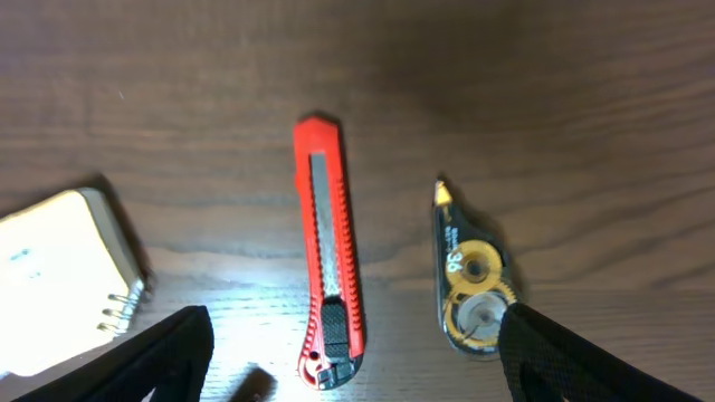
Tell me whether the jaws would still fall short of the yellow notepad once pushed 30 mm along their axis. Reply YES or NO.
YES
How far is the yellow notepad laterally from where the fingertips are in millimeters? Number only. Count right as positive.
-145
